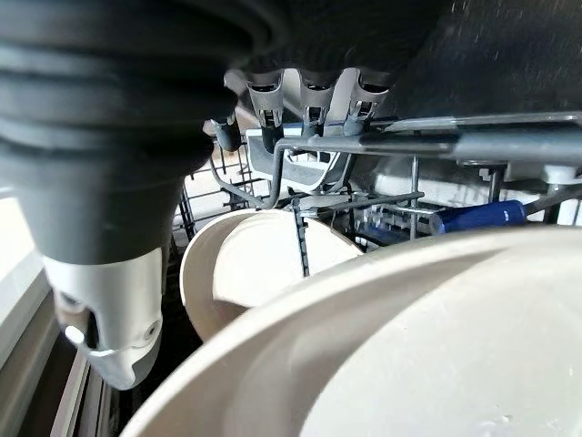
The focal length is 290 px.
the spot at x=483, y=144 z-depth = 0.08 m
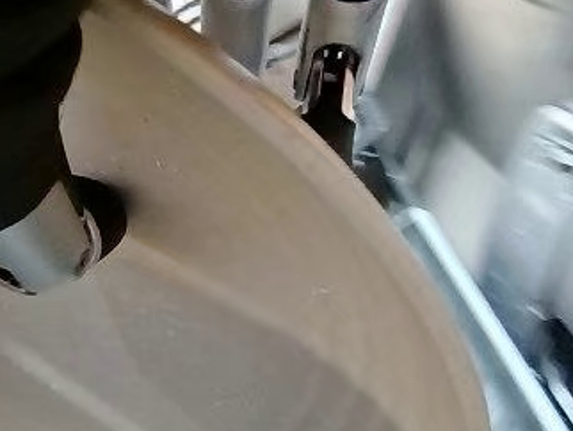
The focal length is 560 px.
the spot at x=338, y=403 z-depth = 0.12 m
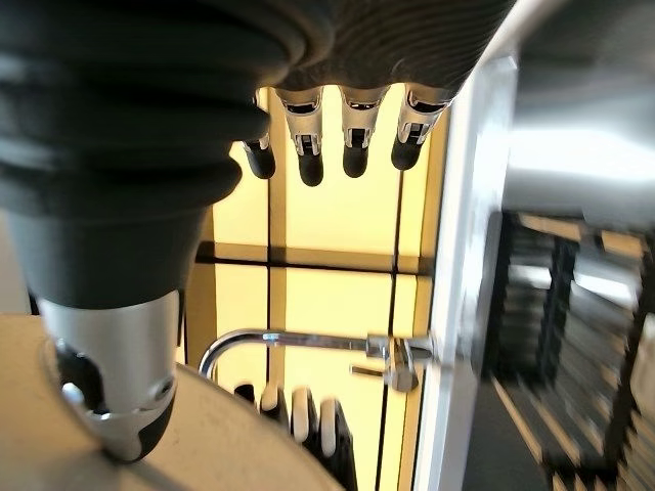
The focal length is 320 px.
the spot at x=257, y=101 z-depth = 0.06 m
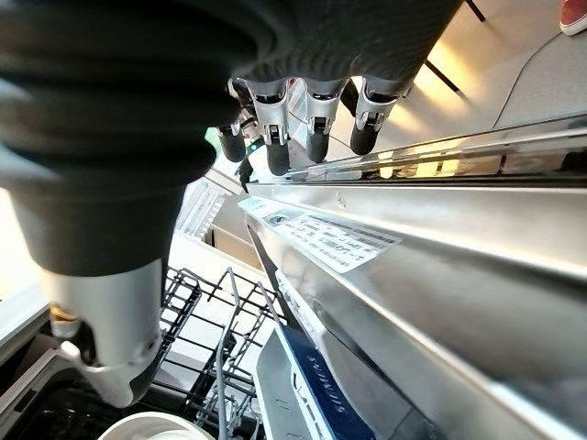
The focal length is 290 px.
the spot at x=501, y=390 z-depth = 0.05 m
